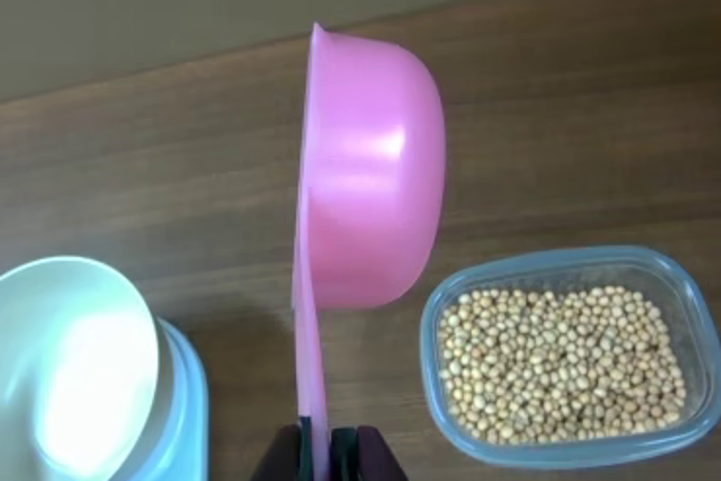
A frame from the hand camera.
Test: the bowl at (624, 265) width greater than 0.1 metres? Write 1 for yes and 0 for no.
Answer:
1
